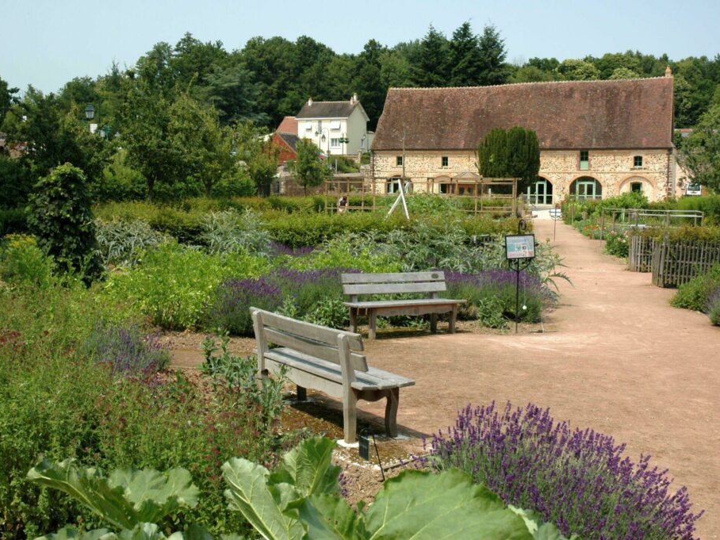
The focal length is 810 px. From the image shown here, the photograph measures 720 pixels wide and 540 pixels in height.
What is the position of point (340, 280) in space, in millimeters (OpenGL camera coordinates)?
(-266, -141, -11053)

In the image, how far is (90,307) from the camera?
7844mm

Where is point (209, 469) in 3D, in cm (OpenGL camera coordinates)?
(-71, -94, -384)

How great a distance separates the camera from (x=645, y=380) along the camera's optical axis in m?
8.40

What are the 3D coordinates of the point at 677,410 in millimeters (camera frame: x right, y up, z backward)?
(2828, -1250, -7232)

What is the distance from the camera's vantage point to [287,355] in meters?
6.78

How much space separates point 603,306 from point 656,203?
30.7 m

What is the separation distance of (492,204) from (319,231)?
52.6 feet

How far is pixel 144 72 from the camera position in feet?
82.7

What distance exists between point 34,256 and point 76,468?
786cm

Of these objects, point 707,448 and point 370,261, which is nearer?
point 707,448

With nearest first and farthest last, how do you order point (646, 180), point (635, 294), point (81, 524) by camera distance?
point (81, 524), point (635, 294), point (646, 180)

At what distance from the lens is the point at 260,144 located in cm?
3784

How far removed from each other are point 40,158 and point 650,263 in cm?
1713

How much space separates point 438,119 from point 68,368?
50.7 metres

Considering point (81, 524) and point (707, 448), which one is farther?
point (707, 448)

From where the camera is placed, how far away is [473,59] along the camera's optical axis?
6546 cm

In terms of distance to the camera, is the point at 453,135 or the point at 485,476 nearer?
the point at 485,476

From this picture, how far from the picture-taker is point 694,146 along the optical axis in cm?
5505

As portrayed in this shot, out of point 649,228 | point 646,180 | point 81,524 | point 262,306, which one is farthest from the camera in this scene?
point 646,180

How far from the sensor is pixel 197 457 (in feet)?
12.7

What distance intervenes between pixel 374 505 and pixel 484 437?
259 centimetres

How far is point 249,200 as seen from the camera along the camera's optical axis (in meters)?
31.0
